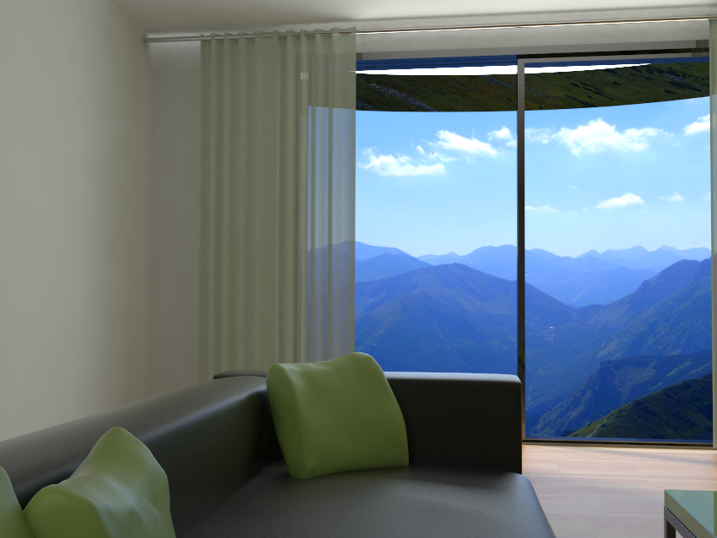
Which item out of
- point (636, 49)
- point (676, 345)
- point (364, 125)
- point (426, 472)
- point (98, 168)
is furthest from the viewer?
point (364, 125)

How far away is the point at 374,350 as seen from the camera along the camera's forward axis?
1076 cm

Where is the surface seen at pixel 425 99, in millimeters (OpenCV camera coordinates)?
(975, -2477, 10962)

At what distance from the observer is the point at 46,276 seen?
3.77m

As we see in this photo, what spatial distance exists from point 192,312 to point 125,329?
1.53ft

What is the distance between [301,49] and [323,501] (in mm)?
3553

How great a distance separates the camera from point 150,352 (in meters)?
4.96

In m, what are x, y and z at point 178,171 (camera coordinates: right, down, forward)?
(-1.19, -0.65, 4.99)

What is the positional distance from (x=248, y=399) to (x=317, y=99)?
304 cm

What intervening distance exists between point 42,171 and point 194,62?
1618 millimetres

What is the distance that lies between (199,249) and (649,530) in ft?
10.2

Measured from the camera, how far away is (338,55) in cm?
473

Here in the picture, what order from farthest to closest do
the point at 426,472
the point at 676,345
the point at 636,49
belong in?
the point at 676,345 > the point at 636,49 > the point at 426,472

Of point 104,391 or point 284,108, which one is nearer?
point 104,391

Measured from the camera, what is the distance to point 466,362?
10.7 meters

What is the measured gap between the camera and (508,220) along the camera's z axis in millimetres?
10784

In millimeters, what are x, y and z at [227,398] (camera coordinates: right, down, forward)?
(-334, 330, 1916)

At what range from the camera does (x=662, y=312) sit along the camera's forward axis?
10.2 m

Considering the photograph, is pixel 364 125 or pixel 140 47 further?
pixel 364 125

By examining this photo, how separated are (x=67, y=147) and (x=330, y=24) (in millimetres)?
1813

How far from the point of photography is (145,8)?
4569mm

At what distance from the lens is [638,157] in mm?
10380

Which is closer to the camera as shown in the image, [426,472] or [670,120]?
[426,472]
